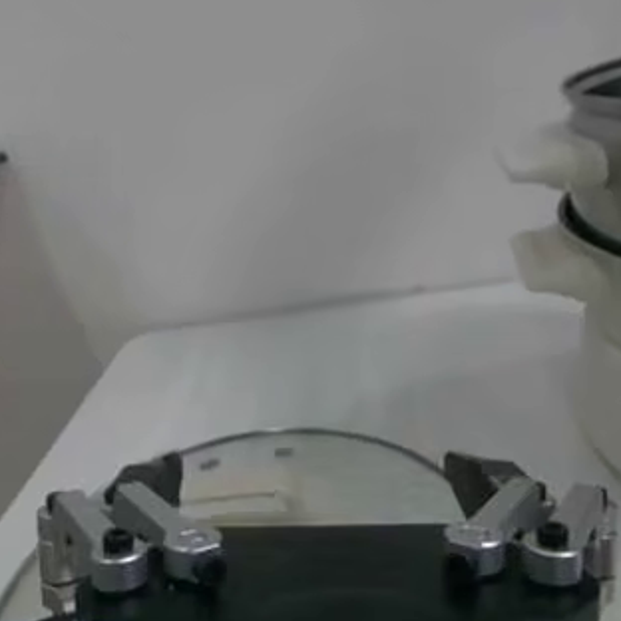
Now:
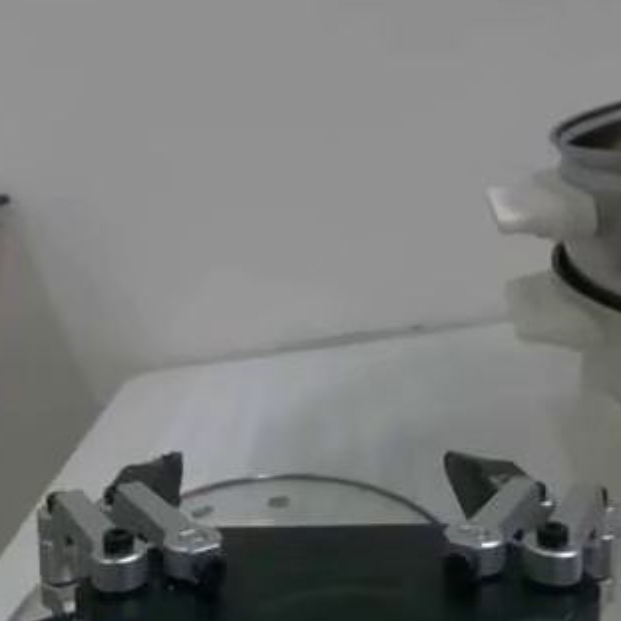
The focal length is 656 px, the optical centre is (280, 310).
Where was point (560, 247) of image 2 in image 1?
[566, 200]
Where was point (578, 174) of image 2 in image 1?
[589, 123]
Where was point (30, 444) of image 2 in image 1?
[30, 405]
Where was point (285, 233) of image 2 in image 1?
[286, 193]
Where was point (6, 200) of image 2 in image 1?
[4, 158]
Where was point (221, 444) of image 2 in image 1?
[224, 401]
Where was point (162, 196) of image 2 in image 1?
[162, 154]
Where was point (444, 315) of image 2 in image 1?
[444, 275]
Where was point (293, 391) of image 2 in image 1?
[294, 349]
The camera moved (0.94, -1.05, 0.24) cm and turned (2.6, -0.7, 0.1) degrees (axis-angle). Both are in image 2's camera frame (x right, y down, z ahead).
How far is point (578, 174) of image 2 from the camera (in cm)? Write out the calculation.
Match in image 1: (589, 123)
Lens distortion: small
Corrected for the turn = (589, 123) rotated by (-2.6, 0.7, -0.1) degrees = (595, 153)
Disparity in y = 153 − 174 = -21 px
Pixels from centre = 153 − 310 = -157 px
Depth = (focal length × move down − pixels from centre × move ahead) ÷ disparity = (656 × (-1.05) − (-157) × 0.24) ÷ (-21) = (-688.8 − (-37.68)) ÷ (-21) = -651.12 ÷ (-21) = 31.0 cm
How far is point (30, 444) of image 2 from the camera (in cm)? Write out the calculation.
Match in image 1: (30, 405)
Lens distortion: small
Corrected for the turn = (30, 405) rotated by (-2.6, 0.7, -0.1) degrees = (37, 436)
Disparity in y = 436 − 444 = -8 px, too small to triangulate
Estimated depth ≈ 81.0 cm
